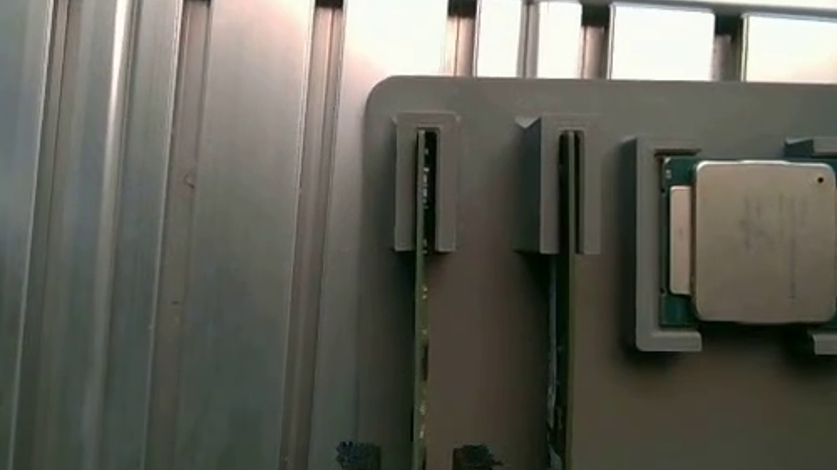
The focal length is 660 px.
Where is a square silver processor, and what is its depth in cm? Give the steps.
Pixel: (764, 266)
Edges: (765, 161), (765, 323)
Apparent span = 323 - 161 = 162 px
True span ≈ 4.3 cm
Depth = focal length · true span / apparent span = 660 · 4.3 / 162 = 17.5 cm
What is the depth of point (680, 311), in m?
0.175
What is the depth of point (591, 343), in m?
0.185
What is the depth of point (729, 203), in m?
0.172
